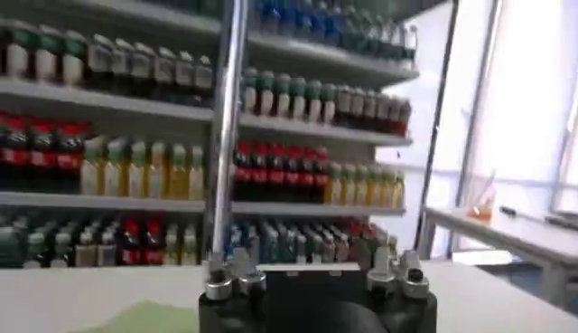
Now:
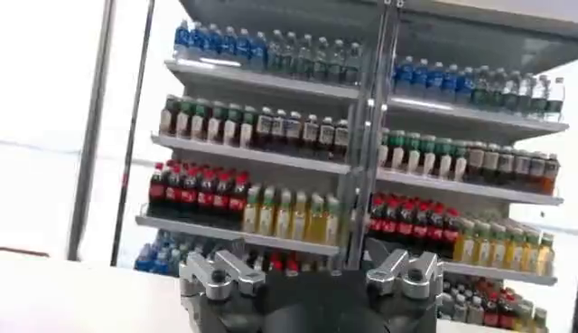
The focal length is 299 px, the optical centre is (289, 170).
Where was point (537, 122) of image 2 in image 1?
[395, 69]
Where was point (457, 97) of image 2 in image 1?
[326, 39]
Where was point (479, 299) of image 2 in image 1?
[345, 237]
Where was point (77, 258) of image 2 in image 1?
out of view
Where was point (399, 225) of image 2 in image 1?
[270, 174]
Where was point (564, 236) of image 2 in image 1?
[415, 174]
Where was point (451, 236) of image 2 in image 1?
[321, 181]
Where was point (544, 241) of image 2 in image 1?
[398, 178]
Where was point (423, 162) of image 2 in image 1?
[293, 106]
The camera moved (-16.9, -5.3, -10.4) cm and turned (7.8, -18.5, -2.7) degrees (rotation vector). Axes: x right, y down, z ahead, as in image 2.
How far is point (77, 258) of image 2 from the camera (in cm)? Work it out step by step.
In image 1: out of view, so can't triangulate
Depth ≈ 190.0 cm
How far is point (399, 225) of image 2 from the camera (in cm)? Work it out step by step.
In image 1: (270, 174)
Lens distortion: small
With the camera's turn undone = (270, 174) rotated by (-7.8, 18.5, 2.7) degrees = (368, 218)
Shift in x = 368 - 399 = -31 px
Pixels from centre = 368 - 289 = 79 px
Depth = (focal length · move right - pixels from centre · move ahead) / shift = (299 · (-16.9) - 79 · (-10.4)) / (-31) = (-5053.1 - (-821.6)) / (-31) = -4231.5 / (-31) = 136.5 cm
